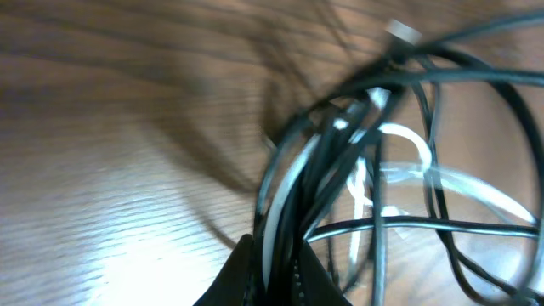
Depth estimate for the surface at (238, 282), please.
1: 11.3 cm 2: 6.3 cm
2: 6.3 cm
How far is the surface at (49, 146) to the surface at (238, 282)?
1: 8.1 cm 2: 11.4 cm 3: 4.1 cm 4: 5.7 cm
2: 11.4 cm
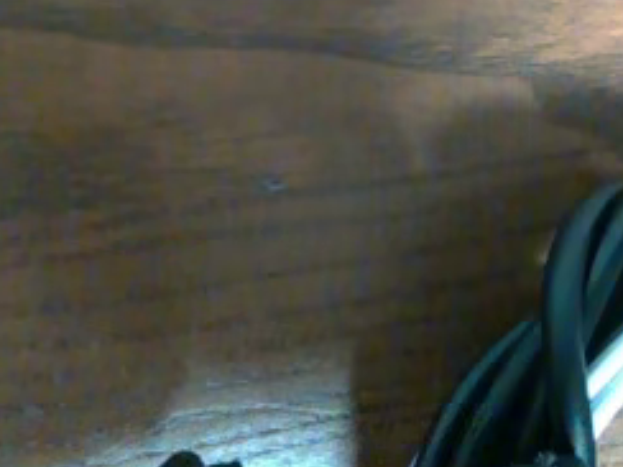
Depth estimate for the surface at (534, 381), please.
1: 5.0 cm 2: 1.1 cm 3: 2.3 cm 4: 10.6 cm
4: 10.6 cm
How far is the surface at (573, 401) to the surface at (499, 139)?
1: 4.1 cm 2: 6.5 cm
1: 4.1 cm
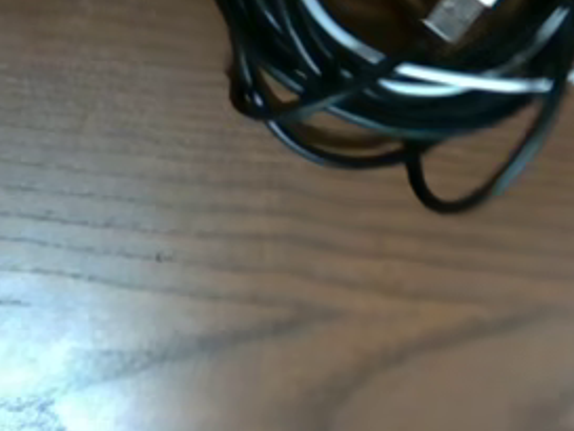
Depth estimate for the surface at (127, 383), please.
1: 21.4 cm 2: 35.4 cm
1: 21.4 cm
How far is the surface at (312, 165) to the surface at (467, 26)?
1: 1.8 cm 2: 1.1 cm 3: 5.7 cm 4: 3.2 cm
3: 5.7 cm
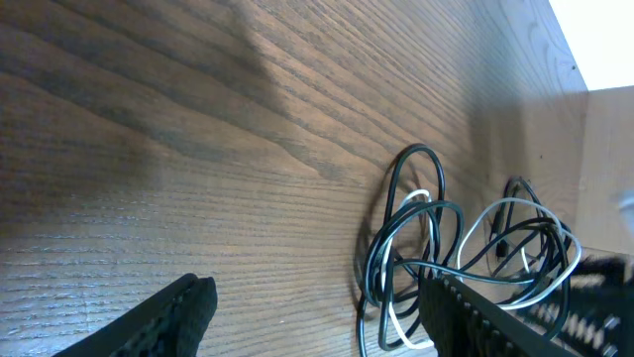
Depth estimate for the surface at (292, 247), please.
1: 18.3 cm 2: 40.3 cm
1: 18.3 cm
How far is the surface at (551, 300) to the surface at (329, 180)?
1: 10.1 cm 2: 39.7 cm 3: 78.7 cm 4: 20.0 cm
4: 20.0 cm
